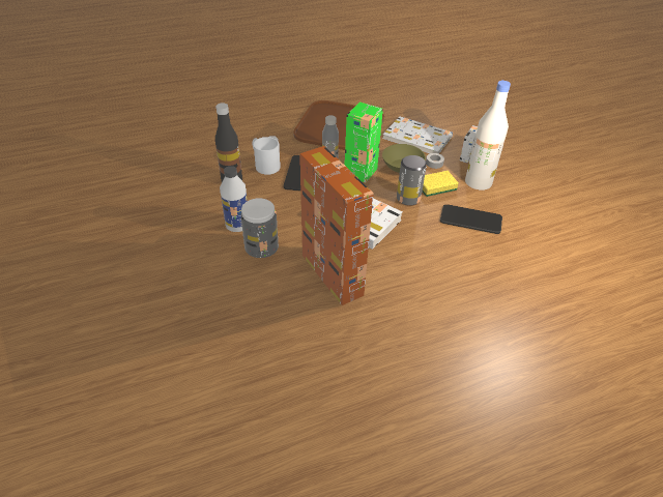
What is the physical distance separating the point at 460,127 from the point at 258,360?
1060 millimetres

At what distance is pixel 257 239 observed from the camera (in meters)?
1.250

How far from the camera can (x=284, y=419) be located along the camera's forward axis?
0.999 metres

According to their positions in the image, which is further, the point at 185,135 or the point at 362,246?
the point at 185,135

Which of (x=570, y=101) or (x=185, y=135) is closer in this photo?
(x=185, y=135)

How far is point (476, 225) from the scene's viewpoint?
4.558ft

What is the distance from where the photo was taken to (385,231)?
1357 mm

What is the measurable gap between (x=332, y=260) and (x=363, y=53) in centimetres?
126.1

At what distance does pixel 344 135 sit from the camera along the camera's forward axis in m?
1.693

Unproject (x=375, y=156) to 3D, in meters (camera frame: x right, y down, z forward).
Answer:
(0.124, -0.258, 1.518)

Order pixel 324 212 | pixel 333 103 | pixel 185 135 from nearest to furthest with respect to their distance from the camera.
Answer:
pixel 324 212 < pixel 185 135 < pixel 333 103

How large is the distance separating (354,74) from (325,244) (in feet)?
3.486

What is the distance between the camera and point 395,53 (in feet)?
6.996

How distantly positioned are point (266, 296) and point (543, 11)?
2067 millimetres

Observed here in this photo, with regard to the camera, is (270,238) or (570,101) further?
(570,101)

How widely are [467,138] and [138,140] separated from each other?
0.989 meters

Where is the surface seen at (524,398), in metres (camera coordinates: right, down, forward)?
(0.373, 0.289, 1.041)

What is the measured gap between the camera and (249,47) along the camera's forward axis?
2.147 m

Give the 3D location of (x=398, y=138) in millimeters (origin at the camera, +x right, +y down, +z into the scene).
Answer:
(206, -340, 1663)

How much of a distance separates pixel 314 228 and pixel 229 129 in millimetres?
408

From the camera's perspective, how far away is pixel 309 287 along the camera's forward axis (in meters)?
1.236

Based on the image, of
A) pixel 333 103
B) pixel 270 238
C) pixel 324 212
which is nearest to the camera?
pixel 324 212

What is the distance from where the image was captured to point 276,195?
4.840ft
